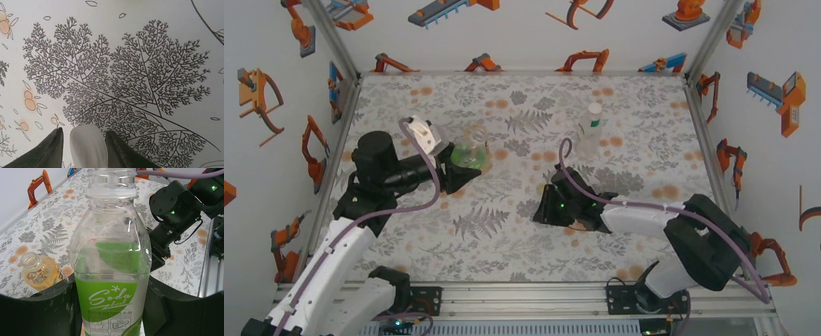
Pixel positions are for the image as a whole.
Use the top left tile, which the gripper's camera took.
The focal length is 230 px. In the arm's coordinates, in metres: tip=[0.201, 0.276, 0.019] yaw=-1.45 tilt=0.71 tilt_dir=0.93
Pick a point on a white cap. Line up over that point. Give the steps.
White cap: pixel (89, 151)
Spot straight below the gripper: (84, 134)
Error right in the picture ≈ 0.008 m
Error up in the picture ≈ -0.005 m
Picture right, in the arm's axes = (cos(yaw), sin(yaw)) = (cos(-1.45), sin(-1.45)) = (0.121, -0.993)
Picture up, in the arm's axes = (-sin(yaw), cos(yaw)) = (0.993, 0.121)
Move = error right × picture right + error up × picture up = 0.008 × (0.121, -0.993) + (-0.005) × (0.993, 0.121) = (-0.004, -0.009) m
New position = tip + move = (0.201, 0.276) + (-0.004, -0.009) = (0.197, 0.267) m
Distance to move = √((-0.004)² + (-0.009)²) = 0.010 m
Lined up before moving (within 0.02 m)? 0.010 < 0.02, so yes
